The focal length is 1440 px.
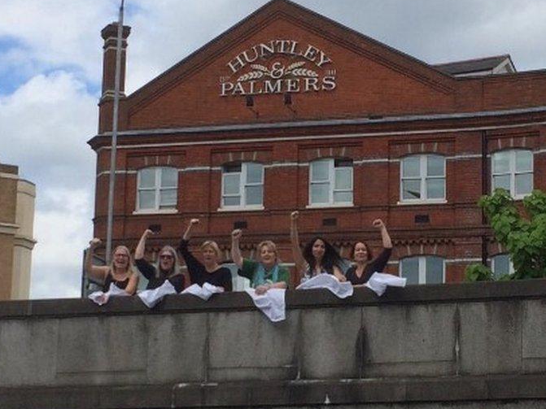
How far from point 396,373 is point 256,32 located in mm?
36466

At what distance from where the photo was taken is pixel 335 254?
14.4 metres

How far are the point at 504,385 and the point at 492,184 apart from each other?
33.2 m

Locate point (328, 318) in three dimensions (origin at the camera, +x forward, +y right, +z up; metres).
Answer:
(13.84, 0.53, -1.09)

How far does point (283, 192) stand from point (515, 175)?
7.64 metres

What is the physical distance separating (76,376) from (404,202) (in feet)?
105

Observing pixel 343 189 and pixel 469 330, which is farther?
pixel 343 189

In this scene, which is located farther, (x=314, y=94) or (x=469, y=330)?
(x=314, y=94)

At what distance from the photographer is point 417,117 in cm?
4622

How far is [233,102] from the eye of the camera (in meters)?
48.9

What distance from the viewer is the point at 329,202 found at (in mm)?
46968

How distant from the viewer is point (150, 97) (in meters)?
50.3

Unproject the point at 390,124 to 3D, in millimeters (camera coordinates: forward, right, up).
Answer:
(46394, 3802, 2596)

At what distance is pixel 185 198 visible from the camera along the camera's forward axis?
158 feet

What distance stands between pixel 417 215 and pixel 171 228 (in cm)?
836

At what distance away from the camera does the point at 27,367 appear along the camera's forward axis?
15202mm

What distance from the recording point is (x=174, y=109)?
163 ft

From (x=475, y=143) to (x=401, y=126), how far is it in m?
2.46

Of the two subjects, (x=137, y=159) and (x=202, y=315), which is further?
(x=137, y=159)

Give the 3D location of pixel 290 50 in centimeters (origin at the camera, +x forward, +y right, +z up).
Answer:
(4862, 60, 518)

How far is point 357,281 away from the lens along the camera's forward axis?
14.0 m
